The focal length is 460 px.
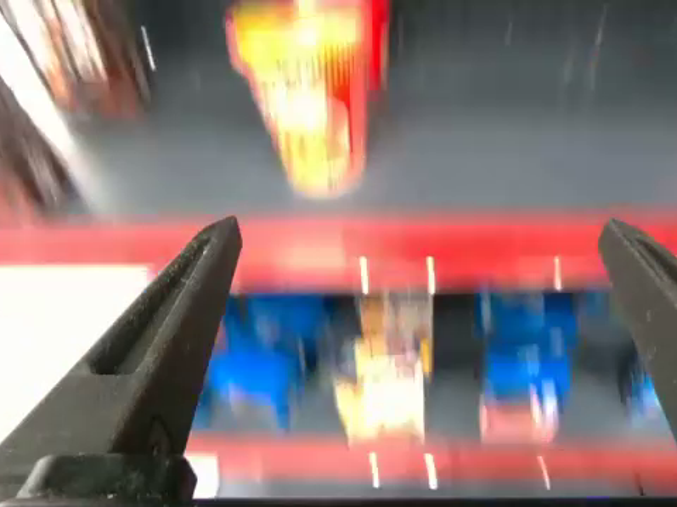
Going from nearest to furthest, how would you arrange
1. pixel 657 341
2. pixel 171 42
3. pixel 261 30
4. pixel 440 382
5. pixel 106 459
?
pixel 106 459, pixel 657 341, pixel 261 30, pixel 171 42, pixel 440 382

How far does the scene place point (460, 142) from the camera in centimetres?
35.8

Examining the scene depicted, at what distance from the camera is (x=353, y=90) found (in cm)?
30.9

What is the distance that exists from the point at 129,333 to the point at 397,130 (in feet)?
1.07

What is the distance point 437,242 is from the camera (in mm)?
321

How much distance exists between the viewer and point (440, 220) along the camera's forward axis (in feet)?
1.02

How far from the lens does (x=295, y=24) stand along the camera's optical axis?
272 millimetres

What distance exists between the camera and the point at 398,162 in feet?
1.15

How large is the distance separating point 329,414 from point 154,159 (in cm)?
44.9

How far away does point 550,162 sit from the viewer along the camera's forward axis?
330 mm

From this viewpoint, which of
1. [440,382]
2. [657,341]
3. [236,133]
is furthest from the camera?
[440,382]

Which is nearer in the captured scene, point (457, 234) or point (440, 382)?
point (457, 234)

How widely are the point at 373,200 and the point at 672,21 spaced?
0.40 meters

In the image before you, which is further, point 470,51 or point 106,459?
point 470,51

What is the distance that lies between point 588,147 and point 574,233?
8.2cm

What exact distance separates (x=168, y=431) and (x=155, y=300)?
0.083ft

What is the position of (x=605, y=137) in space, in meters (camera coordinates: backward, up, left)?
(-0.344, 0.092, -0.211)

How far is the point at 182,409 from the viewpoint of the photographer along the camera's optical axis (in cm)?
9.1

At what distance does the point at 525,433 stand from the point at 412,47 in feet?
1.69

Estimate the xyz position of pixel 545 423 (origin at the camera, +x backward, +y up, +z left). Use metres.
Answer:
(-0.589, -0.228, -0.277)

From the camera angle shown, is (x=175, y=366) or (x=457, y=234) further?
(x=457, y=234)

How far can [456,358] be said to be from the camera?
67.5cm

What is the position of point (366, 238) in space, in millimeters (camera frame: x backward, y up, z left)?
(-327, 11, -20)
